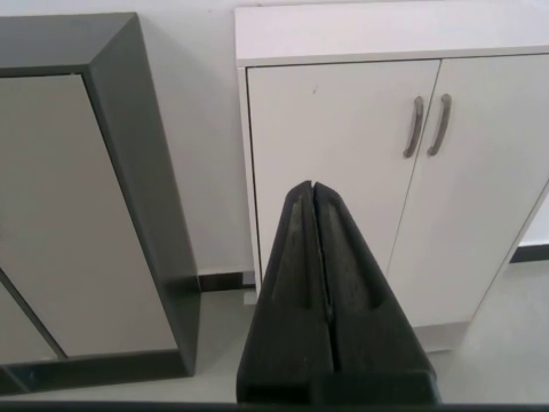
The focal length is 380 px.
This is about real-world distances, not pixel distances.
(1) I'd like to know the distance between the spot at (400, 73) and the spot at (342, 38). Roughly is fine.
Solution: Close to 0.08 m.
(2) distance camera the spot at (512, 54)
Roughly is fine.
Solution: 0.42 m, roughly.
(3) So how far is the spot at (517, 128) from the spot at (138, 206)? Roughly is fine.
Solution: ~0.52 m
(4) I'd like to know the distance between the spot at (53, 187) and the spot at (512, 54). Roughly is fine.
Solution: Just about 0.58 m.
